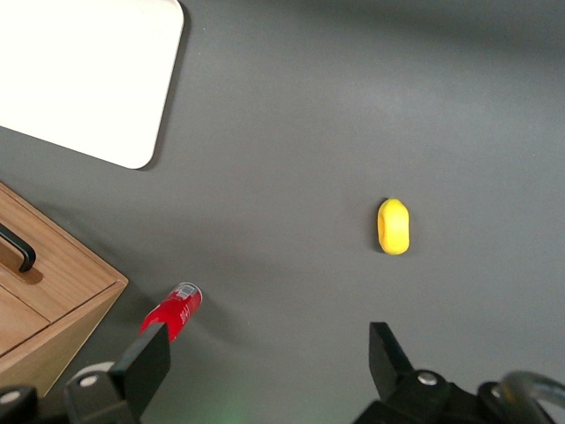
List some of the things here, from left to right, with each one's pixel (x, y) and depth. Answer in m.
wooden drawer cabinet: [48, 310], 0.434 m
white rectangular board: [92, 78], 0.521 m
red soda can: [184, 300], 0.531 m
yellow object: [393, 215], 0.490 m

